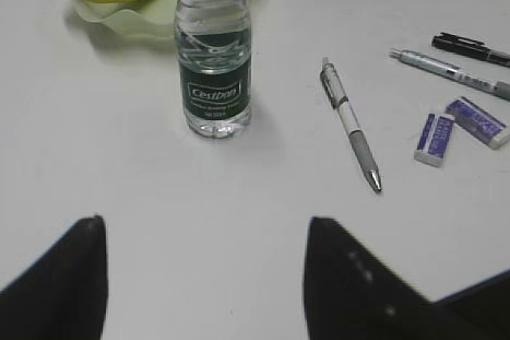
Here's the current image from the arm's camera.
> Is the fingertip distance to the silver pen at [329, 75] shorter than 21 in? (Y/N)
Y
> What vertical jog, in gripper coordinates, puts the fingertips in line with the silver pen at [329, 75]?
2.8 in down
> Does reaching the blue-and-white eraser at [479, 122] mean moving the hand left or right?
right
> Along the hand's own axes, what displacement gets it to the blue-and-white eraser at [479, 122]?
8.9 in right, then 3.6 in down, then 12.0 in forward
